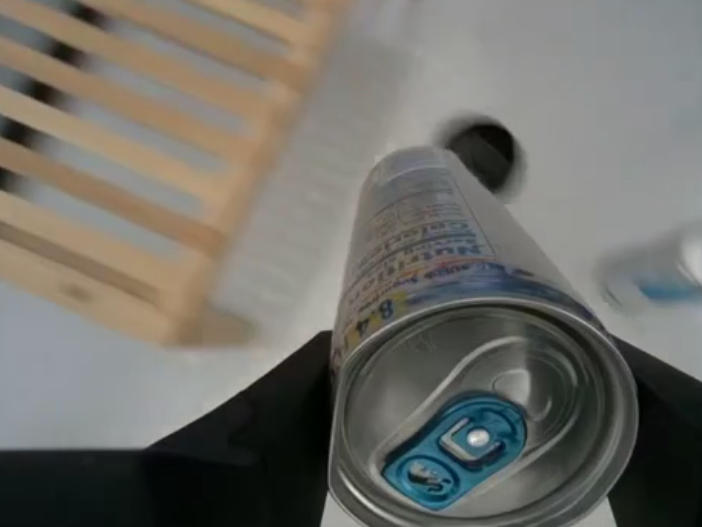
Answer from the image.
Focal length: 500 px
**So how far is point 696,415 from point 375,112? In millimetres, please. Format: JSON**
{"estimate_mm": 438}

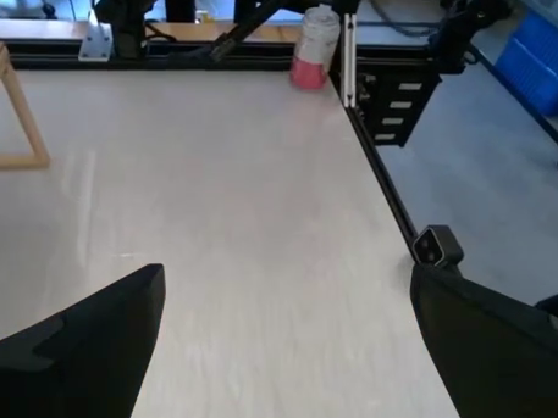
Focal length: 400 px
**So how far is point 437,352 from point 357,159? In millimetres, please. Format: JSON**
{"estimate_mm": 535}

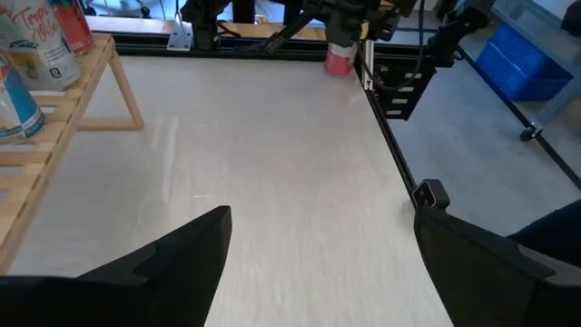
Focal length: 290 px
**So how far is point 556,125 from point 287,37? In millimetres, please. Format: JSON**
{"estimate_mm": 2483}

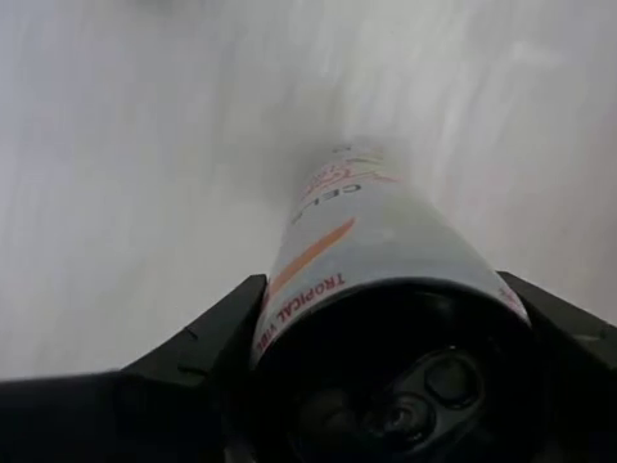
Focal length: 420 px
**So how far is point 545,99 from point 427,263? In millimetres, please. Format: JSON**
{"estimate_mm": 186}

